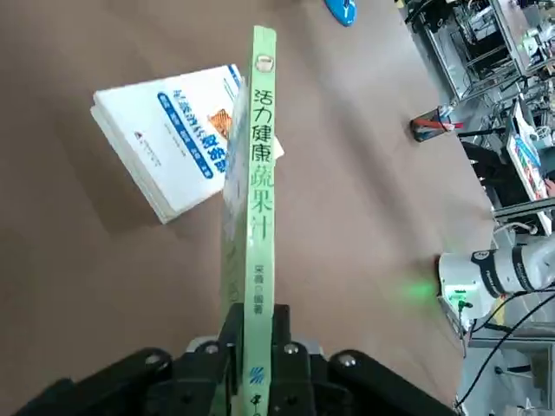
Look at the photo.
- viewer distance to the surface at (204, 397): 8.0 cm
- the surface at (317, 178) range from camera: 69.8 cm
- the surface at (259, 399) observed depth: 12.4 cm
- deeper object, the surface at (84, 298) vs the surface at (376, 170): The surface at (376, 170)
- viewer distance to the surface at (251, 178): 15.5 cm
